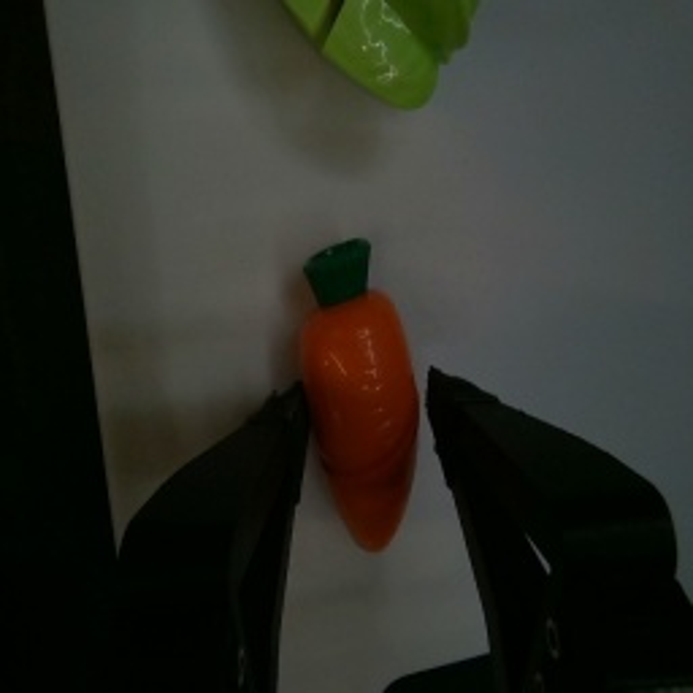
**From this vantage point, how far off is the carrot @ x=358, y=407? If it isn't there, say "null".**
124 mm

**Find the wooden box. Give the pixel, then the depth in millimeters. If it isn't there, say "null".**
null

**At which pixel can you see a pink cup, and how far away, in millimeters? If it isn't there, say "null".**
null

